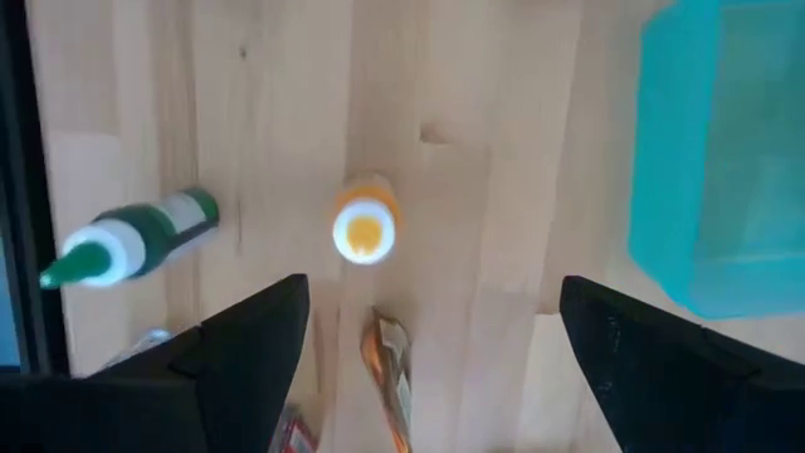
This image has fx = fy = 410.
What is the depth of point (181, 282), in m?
0.277
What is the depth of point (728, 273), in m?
0.291
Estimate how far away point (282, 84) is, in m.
0.252
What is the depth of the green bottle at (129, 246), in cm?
19.7
